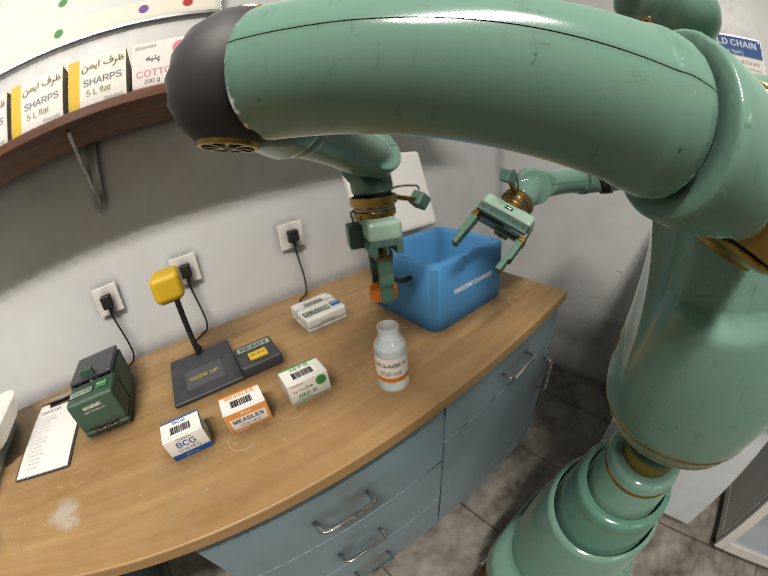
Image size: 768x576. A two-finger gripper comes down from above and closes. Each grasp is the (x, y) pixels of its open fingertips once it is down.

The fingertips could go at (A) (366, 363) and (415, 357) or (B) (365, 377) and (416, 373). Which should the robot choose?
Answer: A

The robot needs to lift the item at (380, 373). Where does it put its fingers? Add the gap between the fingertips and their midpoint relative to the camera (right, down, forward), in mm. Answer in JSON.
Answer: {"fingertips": [[366, 364], [415, 361]], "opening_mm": 88, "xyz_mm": [13, 135, 542]}

